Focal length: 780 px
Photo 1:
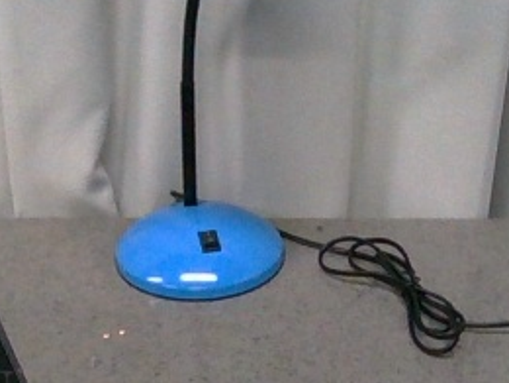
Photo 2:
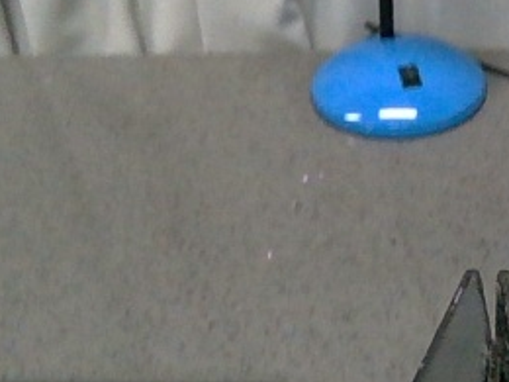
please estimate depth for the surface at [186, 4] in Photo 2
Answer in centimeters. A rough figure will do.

Estimated at 70 centimeters.

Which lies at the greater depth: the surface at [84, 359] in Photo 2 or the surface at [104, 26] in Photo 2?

The surface at [104, 26] in Photo 2 is the more distant one.

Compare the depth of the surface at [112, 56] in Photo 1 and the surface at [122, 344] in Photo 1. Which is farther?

The surface at [112, 56] in Photo 1 sits farther back.

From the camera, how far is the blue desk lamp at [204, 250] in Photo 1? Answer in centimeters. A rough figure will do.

62 centimeters from the camera.

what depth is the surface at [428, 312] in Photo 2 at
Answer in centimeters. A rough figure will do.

Around 43 centimeters.

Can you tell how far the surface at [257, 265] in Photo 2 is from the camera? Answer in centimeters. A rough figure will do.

Roughly 48 centimeters.

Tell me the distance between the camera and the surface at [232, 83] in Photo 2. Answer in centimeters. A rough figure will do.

Roughly 67 centimeters.

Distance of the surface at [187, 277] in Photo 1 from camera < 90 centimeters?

Yes.

